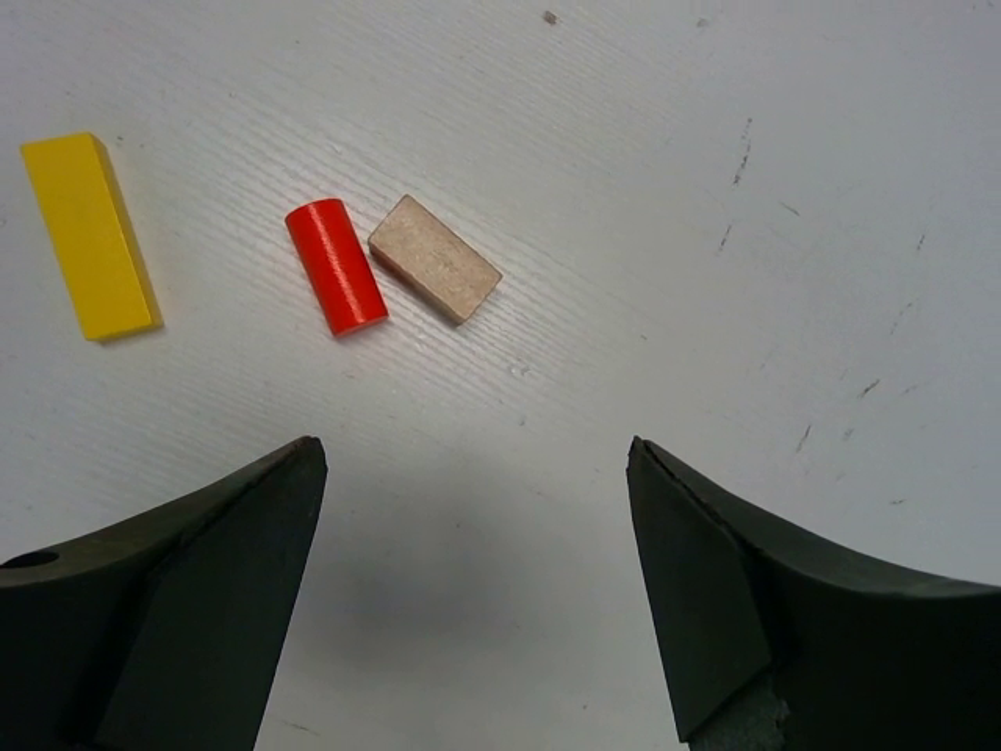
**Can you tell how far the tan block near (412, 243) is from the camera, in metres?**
Approximately 0.238 m.

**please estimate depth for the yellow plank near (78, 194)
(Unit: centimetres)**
Approximately 22.7 cm.

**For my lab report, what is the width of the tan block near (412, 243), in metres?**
Approximately 0.026 m.

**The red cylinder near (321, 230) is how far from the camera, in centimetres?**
Approximately 23.4 cm.

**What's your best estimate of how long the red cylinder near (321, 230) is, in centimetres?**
Approximately 5.1 cm.

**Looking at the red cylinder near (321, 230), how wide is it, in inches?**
Approximately 0.9 in.

